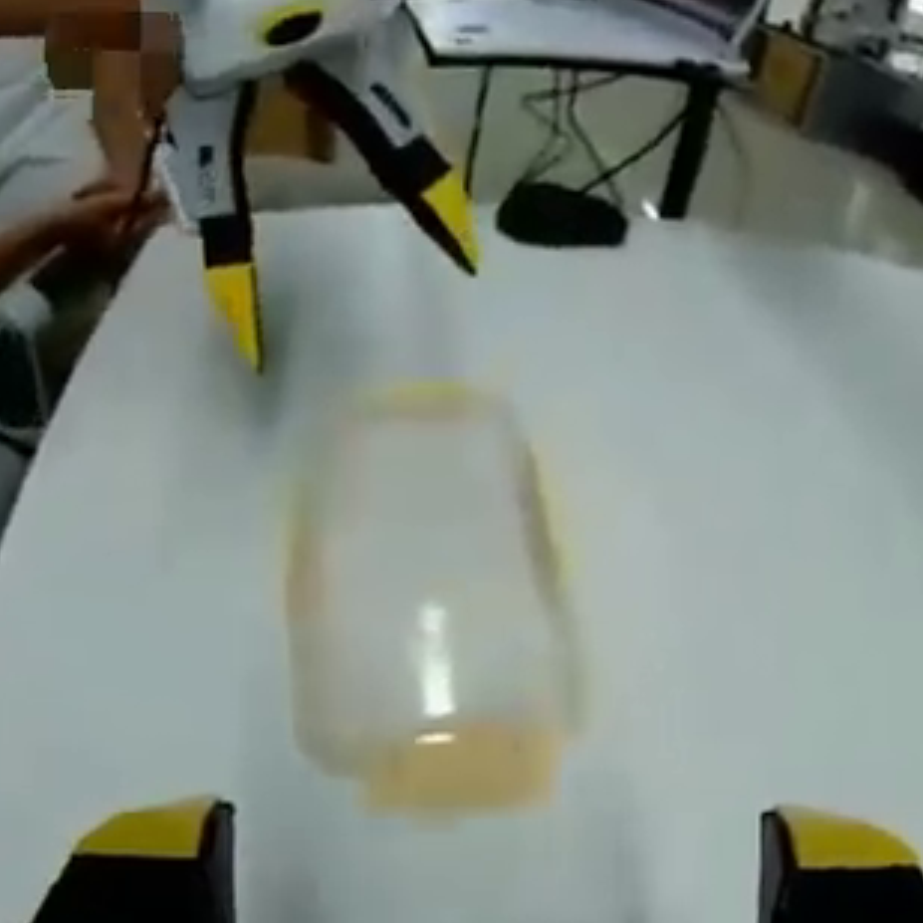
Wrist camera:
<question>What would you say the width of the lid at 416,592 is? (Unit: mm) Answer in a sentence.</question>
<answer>The real-world width of the lid at 416,592 is close to 112mm.</answer>
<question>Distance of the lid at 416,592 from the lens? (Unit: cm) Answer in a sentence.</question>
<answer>The z-distance from the camera to the lid at 416,592 is 25.0cm.</answer>
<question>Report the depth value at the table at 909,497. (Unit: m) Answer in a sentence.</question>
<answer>The z-distance from the camera to the table at 909,497 is 0.311m.</answer>
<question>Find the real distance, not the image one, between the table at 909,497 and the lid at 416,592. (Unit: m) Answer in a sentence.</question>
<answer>Measured in 3D, the distance from the table at 909,497 to the lid at 416,592 is 0.287m.</answer>
